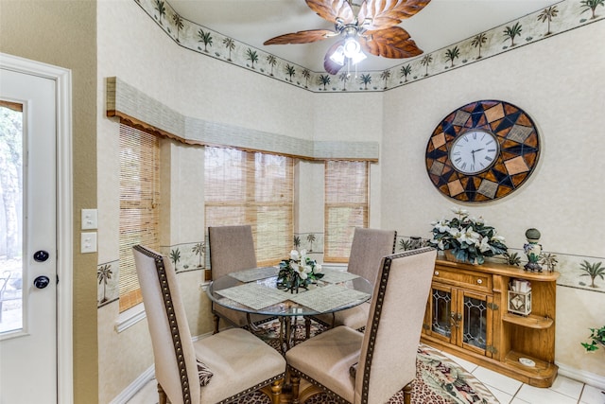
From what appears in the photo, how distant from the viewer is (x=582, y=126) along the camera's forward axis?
2143mm

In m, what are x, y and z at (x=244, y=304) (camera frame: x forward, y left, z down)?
(1.66, 0.34, 0.61)

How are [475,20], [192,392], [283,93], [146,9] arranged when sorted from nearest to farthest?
[192,392], [146,9], [475,20], [283,93]

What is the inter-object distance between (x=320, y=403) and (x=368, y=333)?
2.85 feet

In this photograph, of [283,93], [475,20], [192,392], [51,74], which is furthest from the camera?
[283,93]

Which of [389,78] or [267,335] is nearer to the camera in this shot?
[267,335]

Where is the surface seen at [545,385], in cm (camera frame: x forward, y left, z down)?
(203, -177, 133)

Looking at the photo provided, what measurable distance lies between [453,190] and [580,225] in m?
0.96

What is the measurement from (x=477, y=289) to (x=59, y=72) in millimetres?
3262

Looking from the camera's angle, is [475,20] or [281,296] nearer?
[281,296]

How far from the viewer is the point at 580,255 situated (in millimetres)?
2127

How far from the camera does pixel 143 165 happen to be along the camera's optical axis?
88.0 inches

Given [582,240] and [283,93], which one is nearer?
[582,240]

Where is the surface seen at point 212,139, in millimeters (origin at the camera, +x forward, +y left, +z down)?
(2674, 864, -597)

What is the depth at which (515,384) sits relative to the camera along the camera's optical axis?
2074mm

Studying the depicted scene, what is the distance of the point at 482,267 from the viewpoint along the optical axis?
2.32 meters

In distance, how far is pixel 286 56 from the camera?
316cm

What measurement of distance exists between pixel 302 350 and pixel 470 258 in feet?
5.34

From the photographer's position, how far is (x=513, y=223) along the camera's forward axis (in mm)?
2453

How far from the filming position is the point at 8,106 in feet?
4.76

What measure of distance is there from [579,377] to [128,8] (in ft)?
13.8

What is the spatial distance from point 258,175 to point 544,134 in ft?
8.66

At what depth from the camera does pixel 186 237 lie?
256 centimetres
